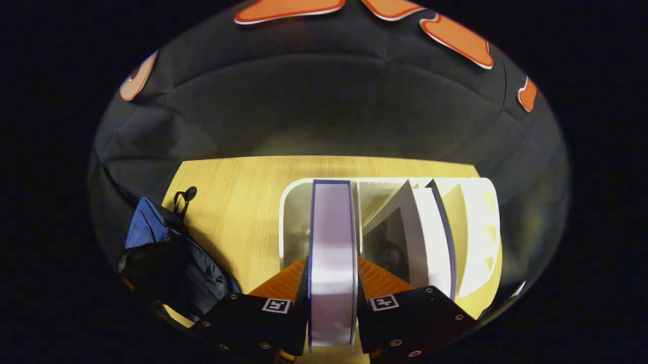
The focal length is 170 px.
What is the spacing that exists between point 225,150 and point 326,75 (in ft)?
1.147

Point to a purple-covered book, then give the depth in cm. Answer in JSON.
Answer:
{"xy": [331, 253], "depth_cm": 9.7}

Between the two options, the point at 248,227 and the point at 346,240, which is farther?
the point at 248,227

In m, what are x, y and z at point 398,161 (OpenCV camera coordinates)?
(0.216, -0.085, 0.442)

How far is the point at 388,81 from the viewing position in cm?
17.7

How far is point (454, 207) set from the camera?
0.193 m

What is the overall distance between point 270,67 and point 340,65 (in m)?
0.096

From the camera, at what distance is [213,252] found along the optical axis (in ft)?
0.936

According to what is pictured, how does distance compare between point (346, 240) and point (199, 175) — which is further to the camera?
point (199, 175)

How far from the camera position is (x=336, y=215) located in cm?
11.0

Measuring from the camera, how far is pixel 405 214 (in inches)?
5.35

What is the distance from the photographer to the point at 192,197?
35.8cm

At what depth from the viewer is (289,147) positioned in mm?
392

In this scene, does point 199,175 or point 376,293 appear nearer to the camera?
point 376,293

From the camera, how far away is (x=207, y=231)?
0.312 meters

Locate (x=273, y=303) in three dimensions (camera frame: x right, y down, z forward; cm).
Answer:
(-2.8, 7.0, 6.1)

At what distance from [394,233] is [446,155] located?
1.336ft

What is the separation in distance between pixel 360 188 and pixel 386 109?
17.4cm
